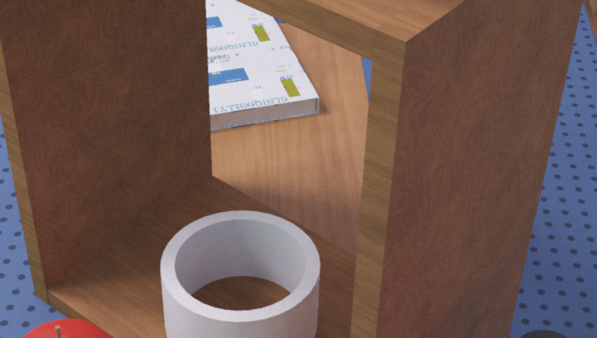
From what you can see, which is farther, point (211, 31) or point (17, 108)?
point (211, 31)

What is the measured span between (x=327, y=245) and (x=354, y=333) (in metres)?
0.228

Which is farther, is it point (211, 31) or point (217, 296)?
point (211, 31)

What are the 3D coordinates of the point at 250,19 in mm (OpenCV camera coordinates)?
(-42, -130, 901)

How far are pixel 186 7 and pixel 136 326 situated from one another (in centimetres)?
19.7

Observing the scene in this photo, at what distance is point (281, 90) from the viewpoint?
32.16 inches

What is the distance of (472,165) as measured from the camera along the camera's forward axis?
453 mm

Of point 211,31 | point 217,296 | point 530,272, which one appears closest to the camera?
point 217,296

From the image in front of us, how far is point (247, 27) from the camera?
2.920ft

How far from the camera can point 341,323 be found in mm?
628

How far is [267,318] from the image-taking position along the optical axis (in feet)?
1.856

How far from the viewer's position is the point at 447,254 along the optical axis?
0.475 metres

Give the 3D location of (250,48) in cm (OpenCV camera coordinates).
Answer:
(-4.0, -10.1, 86.5)

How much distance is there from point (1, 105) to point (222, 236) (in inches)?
6.08

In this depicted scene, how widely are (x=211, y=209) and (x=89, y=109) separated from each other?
5.32 inches

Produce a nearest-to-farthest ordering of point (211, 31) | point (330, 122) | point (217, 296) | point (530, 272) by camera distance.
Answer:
point (217, 296) < point (530, 272) < point (330, 122) < point (211, 31)

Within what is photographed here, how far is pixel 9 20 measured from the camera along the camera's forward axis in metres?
0.530

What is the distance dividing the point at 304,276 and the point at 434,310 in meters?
0.116

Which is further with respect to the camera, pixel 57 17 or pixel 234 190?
pixel 234 190

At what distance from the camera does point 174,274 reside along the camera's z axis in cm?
59.0

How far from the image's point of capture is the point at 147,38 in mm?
621

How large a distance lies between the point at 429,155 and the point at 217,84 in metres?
0.432

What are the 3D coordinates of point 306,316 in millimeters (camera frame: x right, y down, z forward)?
(5, 84, 590)
